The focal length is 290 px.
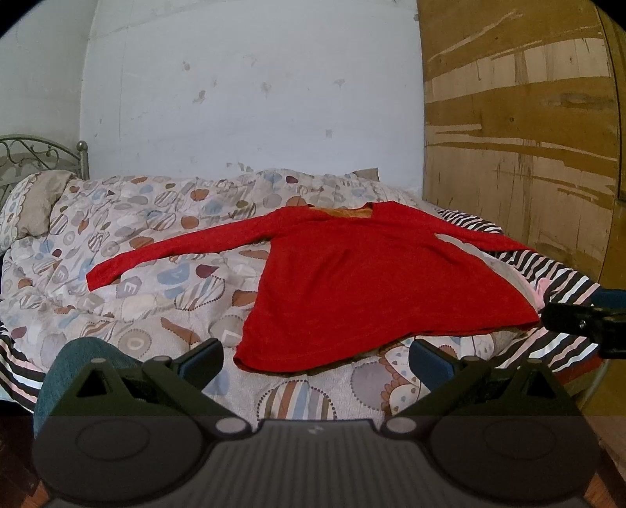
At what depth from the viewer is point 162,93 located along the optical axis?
54.52 inches

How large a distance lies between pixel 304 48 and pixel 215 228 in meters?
1.436

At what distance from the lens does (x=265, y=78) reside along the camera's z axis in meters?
1.430

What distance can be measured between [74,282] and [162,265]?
0.879ft

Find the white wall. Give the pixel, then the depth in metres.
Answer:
[250, 86], 1.441 metres

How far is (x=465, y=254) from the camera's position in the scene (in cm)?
47.5

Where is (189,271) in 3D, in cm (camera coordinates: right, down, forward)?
(-21.7, 0.0, 46.8)

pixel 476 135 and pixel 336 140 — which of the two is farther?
pixel 336 140

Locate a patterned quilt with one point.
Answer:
(127,245)

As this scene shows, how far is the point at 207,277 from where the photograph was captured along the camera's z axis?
0.445m

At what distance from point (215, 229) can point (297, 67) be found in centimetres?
135.1

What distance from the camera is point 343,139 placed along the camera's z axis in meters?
1.608

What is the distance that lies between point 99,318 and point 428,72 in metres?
1.936

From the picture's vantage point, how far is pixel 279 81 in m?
1.444

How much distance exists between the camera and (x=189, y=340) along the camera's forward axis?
0.324m

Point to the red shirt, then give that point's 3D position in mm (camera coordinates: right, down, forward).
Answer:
[375,280], at (87, 14, 420)

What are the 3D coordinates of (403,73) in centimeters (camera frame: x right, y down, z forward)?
(54.4, -124.0, 145.2)

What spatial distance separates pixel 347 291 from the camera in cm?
39.8

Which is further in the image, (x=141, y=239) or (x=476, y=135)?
(x=476, y=135)

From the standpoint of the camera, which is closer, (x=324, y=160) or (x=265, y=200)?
(x=265, y=200)
